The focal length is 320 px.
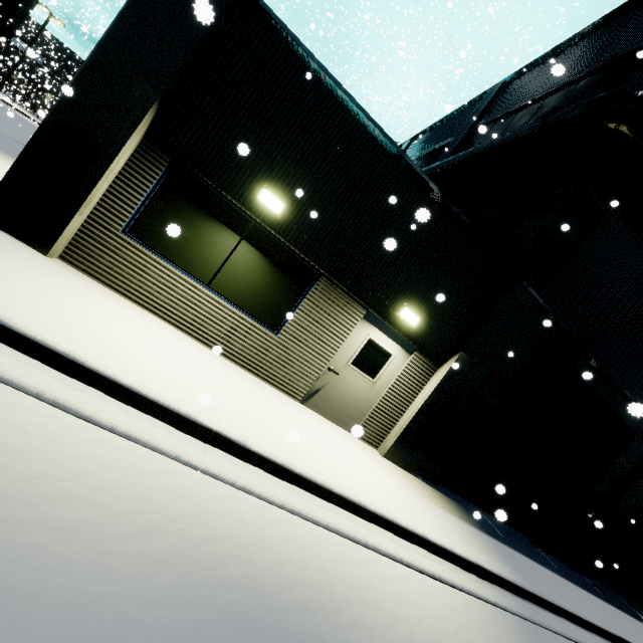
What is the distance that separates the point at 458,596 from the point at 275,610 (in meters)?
3.42

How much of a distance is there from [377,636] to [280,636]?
111 cm

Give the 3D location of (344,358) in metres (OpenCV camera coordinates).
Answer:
(0.47, 0.76, 6.64)

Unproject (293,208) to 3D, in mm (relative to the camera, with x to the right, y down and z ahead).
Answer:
(-490, -2005, 5703)

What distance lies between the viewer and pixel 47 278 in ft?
13.6

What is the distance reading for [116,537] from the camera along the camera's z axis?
2.15 meters

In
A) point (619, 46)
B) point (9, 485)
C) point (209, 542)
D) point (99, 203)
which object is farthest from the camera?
point (619, 46)

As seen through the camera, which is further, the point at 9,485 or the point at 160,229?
the point at 160,229

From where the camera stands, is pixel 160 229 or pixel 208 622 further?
pixel 160 229

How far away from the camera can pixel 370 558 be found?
3.86 metres

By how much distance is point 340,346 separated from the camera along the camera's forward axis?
6.50 metres

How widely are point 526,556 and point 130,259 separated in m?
10.7

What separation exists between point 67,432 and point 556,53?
18217mm

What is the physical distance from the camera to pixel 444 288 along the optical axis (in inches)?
269

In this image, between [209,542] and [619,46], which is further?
[619,46]

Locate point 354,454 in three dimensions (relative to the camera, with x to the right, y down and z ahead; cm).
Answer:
(61, 247, 598)

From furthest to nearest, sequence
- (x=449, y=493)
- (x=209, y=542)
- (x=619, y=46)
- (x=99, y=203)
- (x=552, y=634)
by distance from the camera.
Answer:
(x=619, y=46), (x=449, y=493), (x=552, y=634), (x=99, y=203), (x=209, y=542)

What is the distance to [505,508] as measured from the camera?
9.21 meters

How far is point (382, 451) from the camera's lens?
281 inches

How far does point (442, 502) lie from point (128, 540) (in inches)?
263

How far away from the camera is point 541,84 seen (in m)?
11.7

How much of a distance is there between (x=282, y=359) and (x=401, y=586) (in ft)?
12.6

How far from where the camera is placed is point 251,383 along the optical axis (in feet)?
18.8
